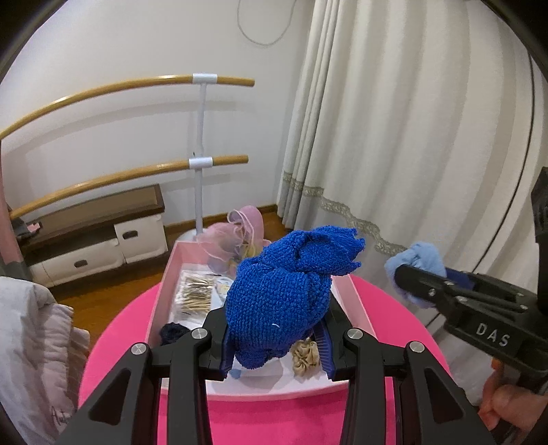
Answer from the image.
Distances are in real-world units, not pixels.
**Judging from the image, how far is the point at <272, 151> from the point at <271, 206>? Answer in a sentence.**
The point at <272, 151> and the point at <271, 206> are 0.50 meters apart.

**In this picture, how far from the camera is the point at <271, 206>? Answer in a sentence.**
From the viewpoint of this photo, the point at <271, 206> is 1.87 meters away.

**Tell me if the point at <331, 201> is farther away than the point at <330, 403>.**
yes

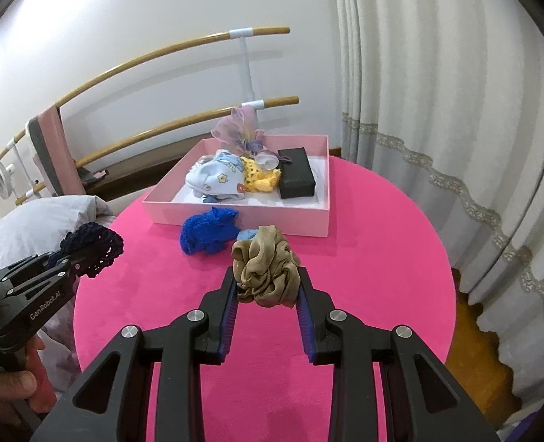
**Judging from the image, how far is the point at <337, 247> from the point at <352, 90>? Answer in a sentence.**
The point at <337, 247> and the point at <352, 90> are 1.41 meters apart.

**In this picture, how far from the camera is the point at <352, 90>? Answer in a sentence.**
From the viewpoint of this photo, the point at <352, 90> is 1.24 meters away.

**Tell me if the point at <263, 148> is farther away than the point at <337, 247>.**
yes

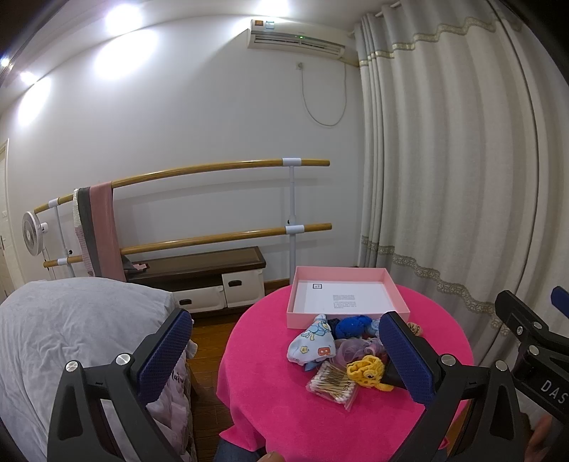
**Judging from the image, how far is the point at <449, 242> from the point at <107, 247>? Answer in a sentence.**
The point at <449, 242> and the point at <107, 247> are 2.40 meters apart.

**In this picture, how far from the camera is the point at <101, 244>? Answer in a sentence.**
From the viewpoint of this photo, the point at <101, 244> is 1.27 meters away.

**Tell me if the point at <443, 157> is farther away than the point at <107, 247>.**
no

